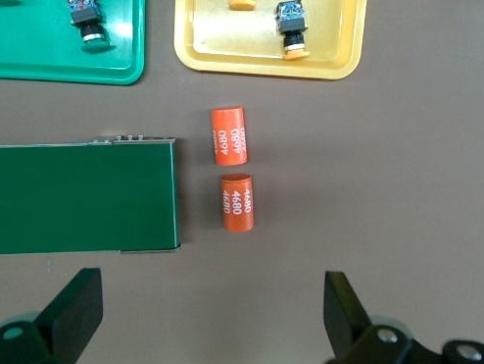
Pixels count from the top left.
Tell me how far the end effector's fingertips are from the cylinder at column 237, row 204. Roughly 39.2 cm.
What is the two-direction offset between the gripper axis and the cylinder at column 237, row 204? Right by 0.8 cm / down by 7.6 cm.
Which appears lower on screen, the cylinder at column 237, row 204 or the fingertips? The fingertips.
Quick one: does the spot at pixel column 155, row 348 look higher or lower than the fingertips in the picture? Lower.
